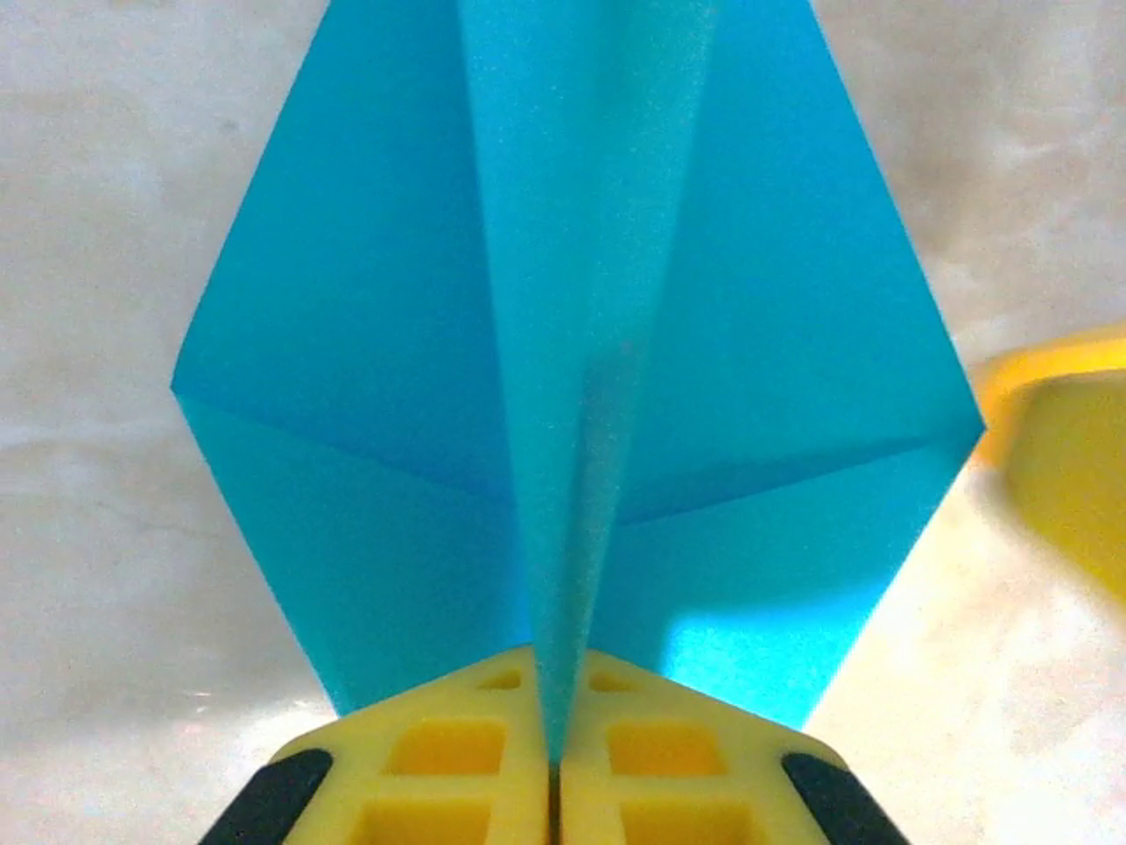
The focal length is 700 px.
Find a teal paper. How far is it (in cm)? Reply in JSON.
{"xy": [530, 273], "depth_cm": 8.7}
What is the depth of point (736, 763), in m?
0.063
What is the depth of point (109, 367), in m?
0.089
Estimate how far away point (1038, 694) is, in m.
0.144
